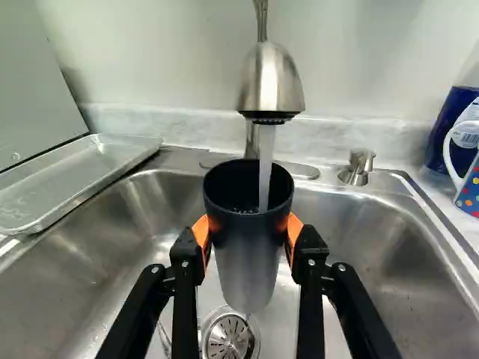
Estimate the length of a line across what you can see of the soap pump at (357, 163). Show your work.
Physical span ≈ 6.7 cm
Opposite edges: (350, 184), (363, 149)
Span in the image = √((363 - 350)² + (184 - 149)²) = 37 px
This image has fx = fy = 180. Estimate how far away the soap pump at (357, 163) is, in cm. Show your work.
Distance from the camera = focal length × physical span / span in the image = 180 × 6.7 / 37 = 32.6 cm
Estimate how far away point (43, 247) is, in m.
0.250
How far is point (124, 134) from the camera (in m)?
0.510
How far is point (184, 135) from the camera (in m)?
0.475
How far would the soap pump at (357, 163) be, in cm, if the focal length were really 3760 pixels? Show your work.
Distance from the camera = focal length × physical span / span in the image = 3760 × 6.7 / 37 = 680.9 cm
